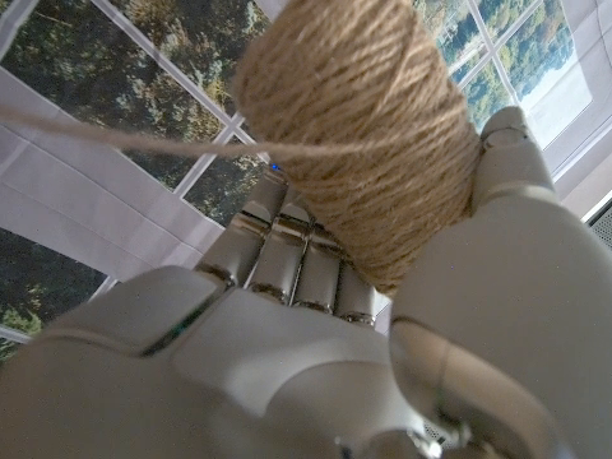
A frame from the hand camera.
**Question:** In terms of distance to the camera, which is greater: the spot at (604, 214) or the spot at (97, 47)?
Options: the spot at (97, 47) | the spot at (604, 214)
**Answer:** the spot at (604, 214)

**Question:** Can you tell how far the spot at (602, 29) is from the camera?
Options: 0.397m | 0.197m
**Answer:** 0.397m

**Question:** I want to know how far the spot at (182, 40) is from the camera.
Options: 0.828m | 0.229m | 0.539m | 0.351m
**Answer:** 0.351m

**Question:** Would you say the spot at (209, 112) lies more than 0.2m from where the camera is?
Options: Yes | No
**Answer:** Yes

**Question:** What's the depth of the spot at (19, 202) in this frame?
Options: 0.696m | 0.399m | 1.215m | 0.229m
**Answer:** 0.399m

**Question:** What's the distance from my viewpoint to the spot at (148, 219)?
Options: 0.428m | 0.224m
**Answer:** 0.428m

